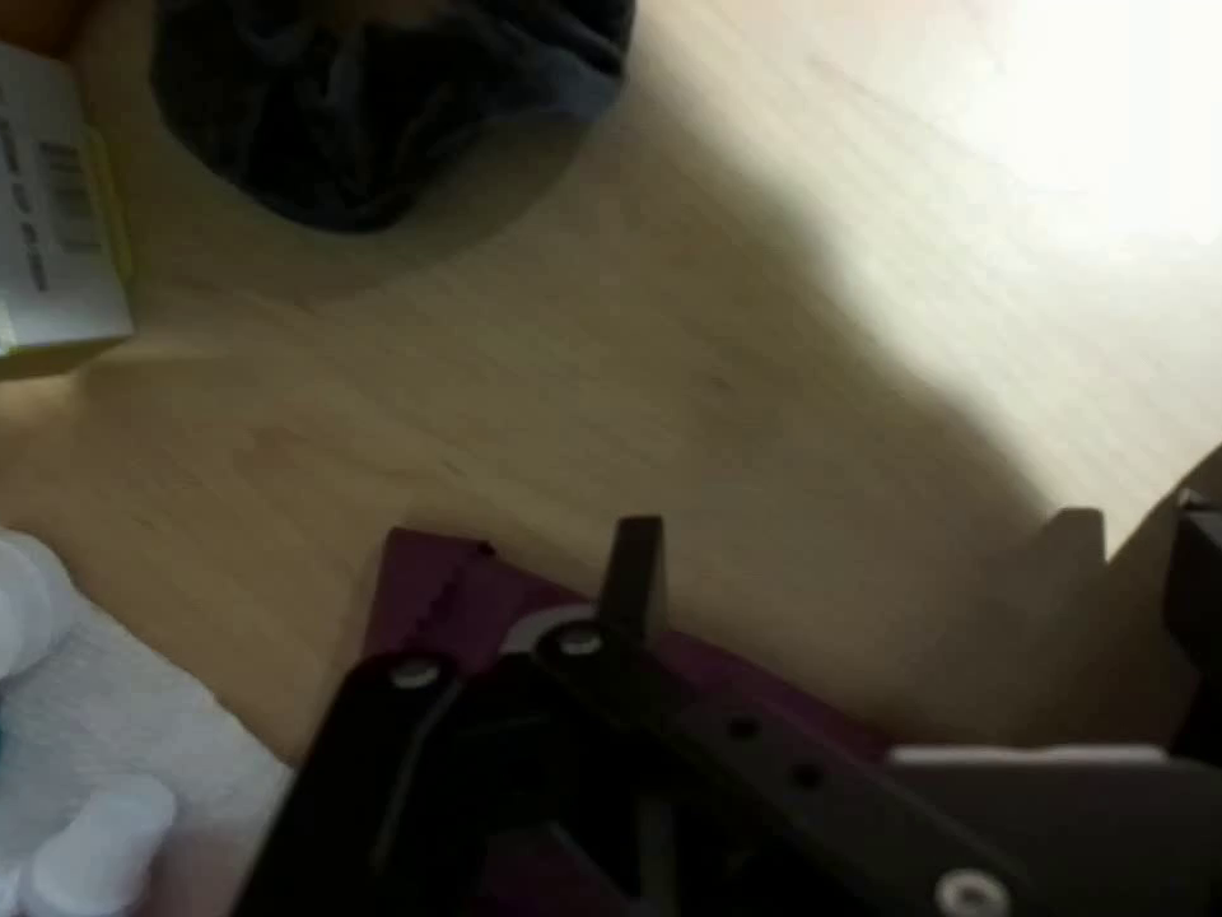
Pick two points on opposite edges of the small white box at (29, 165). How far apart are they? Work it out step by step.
Actual size ≈ 5.2 cm
Edge pixels: (29, 52), (29, 348)
Size in pixels = 348 − 52 = 296 px
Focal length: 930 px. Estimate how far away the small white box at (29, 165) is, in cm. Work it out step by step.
Depth = focal length × actual size ÷ size in pixels = 930 × 5.2 ÷ 296 = 16.3 cm
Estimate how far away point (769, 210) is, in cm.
17.5
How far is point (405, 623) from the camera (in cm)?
17.4
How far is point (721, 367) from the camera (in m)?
0.181
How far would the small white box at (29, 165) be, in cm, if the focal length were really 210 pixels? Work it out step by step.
Depth = focal length × actual size ÷ size in pixels = 210 × 5.2 ÷ 296 = 3.7 cm
